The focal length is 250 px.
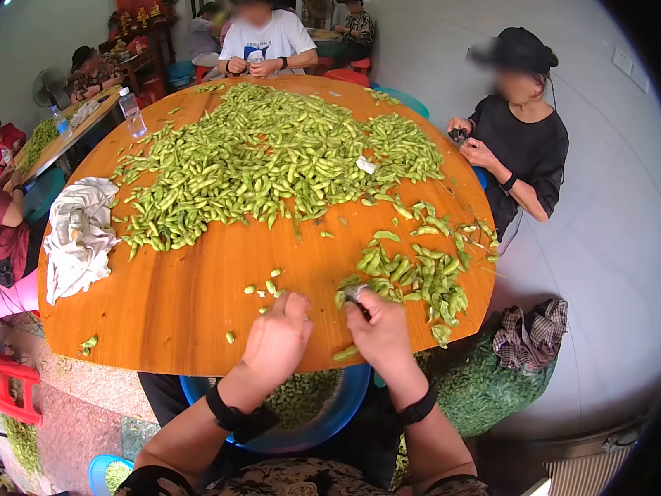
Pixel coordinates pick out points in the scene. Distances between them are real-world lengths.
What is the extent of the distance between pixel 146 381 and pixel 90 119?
1351mm

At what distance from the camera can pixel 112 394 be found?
707mm

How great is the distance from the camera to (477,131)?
80.3cm

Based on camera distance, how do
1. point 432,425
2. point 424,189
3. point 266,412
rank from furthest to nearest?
point 424,189, point 266,412, point 432,425

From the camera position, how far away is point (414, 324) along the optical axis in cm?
38.7

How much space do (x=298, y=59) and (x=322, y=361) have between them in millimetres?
1169

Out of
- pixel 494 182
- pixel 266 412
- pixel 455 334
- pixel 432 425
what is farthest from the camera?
pixel 494 182

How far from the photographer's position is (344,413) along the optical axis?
1.498ft

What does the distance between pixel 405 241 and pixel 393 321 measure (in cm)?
21.9

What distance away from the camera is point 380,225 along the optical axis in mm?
486

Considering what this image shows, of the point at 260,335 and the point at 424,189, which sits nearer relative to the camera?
the point at 260,335

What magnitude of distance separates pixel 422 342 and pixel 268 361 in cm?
24.5

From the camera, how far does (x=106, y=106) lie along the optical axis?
32.11 inches

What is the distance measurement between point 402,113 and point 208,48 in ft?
7.340

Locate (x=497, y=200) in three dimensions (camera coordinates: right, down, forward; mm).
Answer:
(615, -168, 772)

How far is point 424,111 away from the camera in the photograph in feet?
4.967

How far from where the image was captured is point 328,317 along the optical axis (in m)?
0.377

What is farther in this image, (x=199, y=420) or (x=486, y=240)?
(x=486, y=240)

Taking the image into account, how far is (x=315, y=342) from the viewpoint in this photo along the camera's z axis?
13.70 inches

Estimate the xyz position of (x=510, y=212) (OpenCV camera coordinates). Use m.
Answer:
(0.677, -0.128, 0.770)

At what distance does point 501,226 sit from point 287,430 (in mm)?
985

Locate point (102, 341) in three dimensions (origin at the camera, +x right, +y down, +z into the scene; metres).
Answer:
(-0.375, 0.162, 0.275)

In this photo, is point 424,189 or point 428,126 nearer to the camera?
point 424,189
